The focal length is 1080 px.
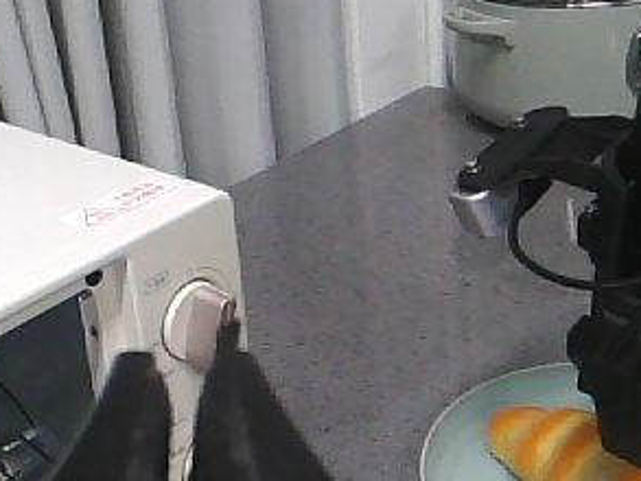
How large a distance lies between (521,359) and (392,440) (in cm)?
10.6

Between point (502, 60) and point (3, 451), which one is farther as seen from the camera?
point (502, 60)

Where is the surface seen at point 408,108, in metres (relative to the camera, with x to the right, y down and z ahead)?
(0.085, -0.129, 1.058)

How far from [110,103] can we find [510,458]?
1.527 feet

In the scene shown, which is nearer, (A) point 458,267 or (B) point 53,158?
(B) point 53,158

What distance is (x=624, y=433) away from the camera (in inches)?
20.18

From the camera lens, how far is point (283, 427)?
3.86 inches

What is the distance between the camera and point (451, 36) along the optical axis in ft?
3.317

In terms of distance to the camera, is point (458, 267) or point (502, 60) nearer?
point (458, 267)

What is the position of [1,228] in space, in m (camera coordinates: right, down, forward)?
(-0.133, -0.004, 0.442)

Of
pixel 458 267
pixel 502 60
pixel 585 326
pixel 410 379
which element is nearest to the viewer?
pixel 585 326

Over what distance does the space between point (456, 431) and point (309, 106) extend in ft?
1.664

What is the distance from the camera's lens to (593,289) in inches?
19.51

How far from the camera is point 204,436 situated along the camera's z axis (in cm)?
9.7

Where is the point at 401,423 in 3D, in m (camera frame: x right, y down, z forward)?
(0.044, 0.102, 0.640)

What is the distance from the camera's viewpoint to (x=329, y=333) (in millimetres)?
721

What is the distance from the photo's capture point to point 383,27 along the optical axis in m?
1.056

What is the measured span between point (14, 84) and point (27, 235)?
1.240 feet

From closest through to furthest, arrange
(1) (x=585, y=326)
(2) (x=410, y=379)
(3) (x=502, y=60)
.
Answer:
(1) (x=585, y=326), (2) (x=410, y=379), (3) (x=502, y=60)

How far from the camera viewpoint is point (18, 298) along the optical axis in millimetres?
390

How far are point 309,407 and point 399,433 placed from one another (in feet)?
0.188

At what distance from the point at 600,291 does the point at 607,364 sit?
0.030 metres

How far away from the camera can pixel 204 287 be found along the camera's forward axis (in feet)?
1.499
